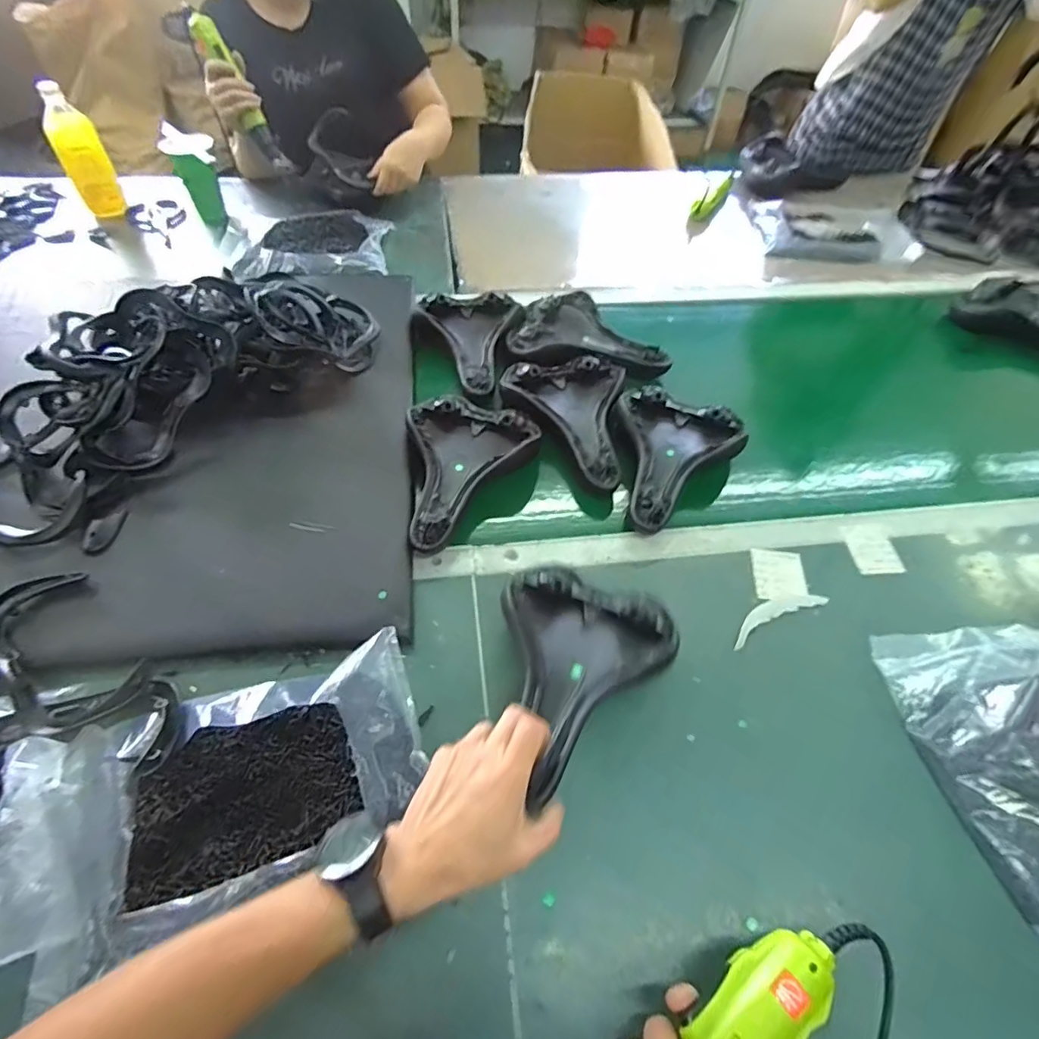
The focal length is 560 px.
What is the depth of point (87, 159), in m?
1.003
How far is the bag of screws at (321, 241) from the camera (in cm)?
106.1
